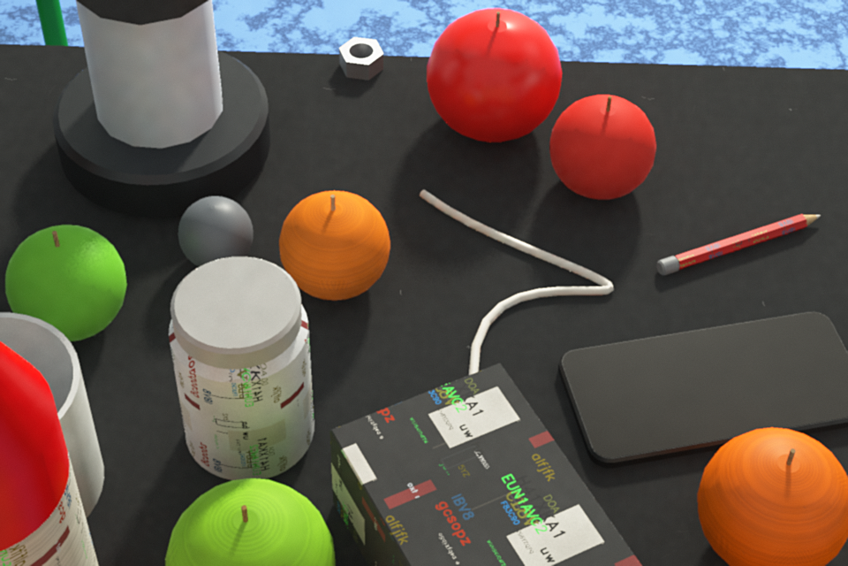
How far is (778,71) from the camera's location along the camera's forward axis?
1007 mm

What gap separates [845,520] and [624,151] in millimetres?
267

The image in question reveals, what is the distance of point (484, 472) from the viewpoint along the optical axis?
2.320 feet

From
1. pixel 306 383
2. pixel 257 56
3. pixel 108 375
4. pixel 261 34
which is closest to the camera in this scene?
pixel 306 383

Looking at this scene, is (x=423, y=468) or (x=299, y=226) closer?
(x=423, y=468)

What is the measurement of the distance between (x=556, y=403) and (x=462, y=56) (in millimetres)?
225

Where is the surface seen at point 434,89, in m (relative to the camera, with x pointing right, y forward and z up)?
(0.006, 0.923, 0.118)

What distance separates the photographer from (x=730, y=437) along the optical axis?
79.2 centimetres

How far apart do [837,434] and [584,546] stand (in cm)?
19.7

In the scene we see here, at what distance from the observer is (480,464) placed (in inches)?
27.96

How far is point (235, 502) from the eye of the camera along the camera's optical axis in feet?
2.24

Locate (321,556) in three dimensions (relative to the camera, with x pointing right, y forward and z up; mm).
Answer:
(-47, 685, -125)

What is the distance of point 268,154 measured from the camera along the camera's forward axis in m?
0.94

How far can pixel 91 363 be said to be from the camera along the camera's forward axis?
0.83 m

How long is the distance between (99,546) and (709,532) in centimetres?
30.1

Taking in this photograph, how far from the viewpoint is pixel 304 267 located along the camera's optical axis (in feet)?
2.72

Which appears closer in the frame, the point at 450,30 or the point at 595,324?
the point at 595,324
